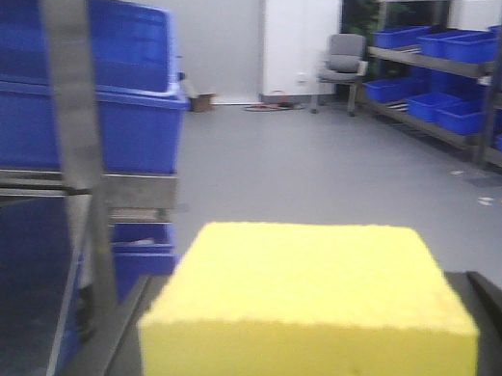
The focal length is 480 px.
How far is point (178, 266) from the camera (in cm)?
9.0
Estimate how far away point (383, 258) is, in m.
0.092
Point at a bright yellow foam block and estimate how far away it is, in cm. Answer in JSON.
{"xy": [303, 280], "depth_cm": 8.2}
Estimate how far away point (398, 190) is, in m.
3.180
